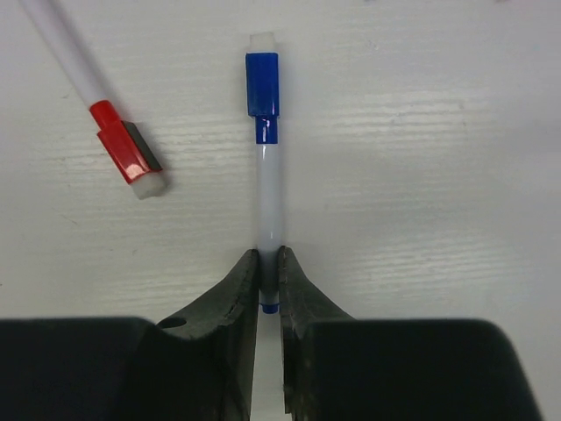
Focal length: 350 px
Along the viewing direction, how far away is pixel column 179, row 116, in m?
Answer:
0.143 m
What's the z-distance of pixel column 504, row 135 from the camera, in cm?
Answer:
14.2 cm
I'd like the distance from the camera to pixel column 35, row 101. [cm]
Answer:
14.2 cm
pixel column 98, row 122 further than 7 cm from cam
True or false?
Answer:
True
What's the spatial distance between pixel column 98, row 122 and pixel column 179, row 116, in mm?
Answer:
31 mm
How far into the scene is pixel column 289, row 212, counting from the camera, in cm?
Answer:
14.9 cm
